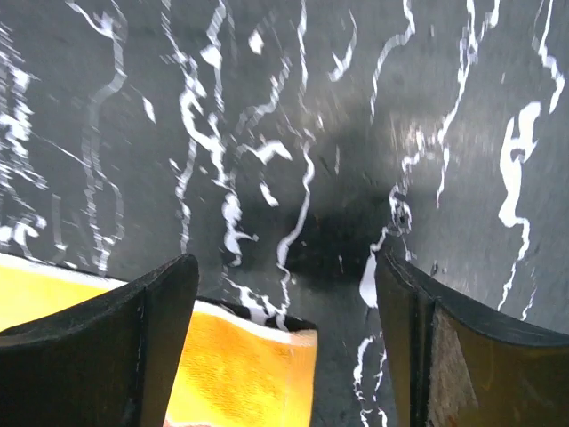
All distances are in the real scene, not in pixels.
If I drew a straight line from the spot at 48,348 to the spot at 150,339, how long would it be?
Approx. 42 mm.

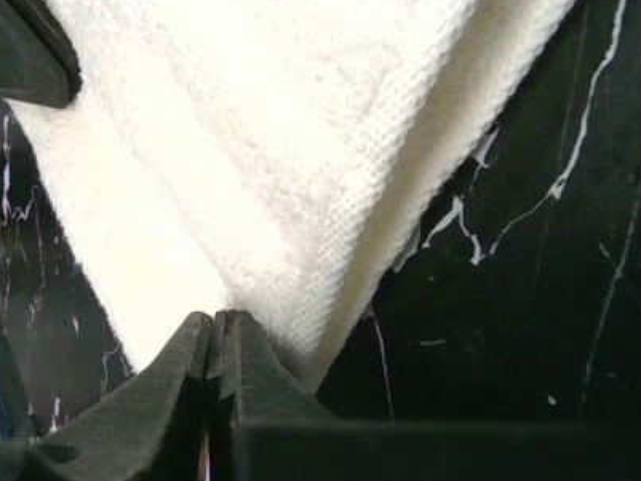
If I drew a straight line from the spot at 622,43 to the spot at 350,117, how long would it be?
Approx. 40 mm.

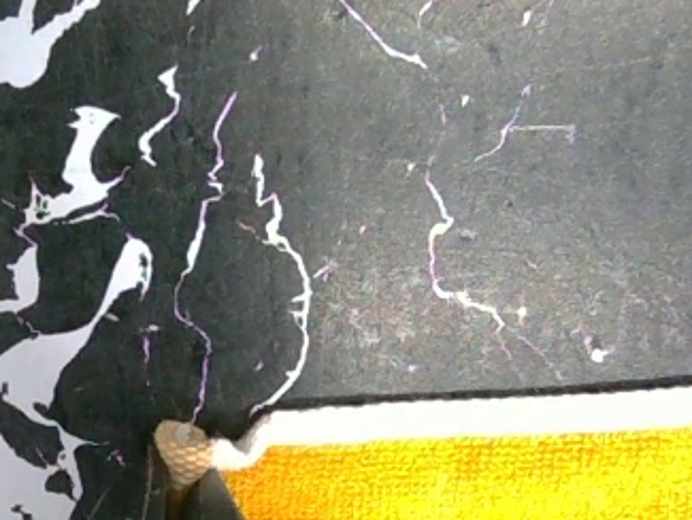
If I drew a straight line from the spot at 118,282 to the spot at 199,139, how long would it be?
Approx. 24 mm.

